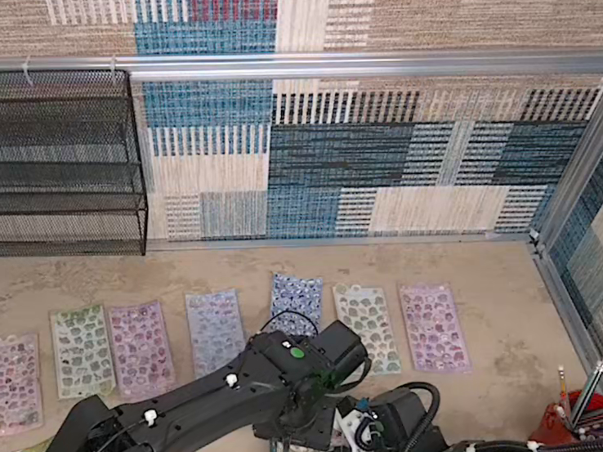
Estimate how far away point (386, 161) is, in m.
1.138
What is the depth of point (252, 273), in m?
1.192
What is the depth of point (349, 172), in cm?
115.4
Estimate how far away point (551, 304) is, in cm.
113.5
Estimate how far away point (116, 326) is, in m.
1.096
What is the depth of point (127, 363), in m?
1.052
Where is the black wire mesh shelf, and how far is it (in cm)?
(16, 161), 112.0 cm
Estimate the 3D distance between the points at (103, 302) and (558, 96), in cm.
85.8
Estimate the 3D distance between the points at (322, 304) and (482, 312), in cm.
28.7
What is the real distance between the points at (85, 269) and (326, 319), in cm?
46.9
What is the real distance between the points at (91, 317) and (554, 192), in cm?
90.7
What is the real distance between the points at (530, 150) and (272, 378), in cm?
79.2
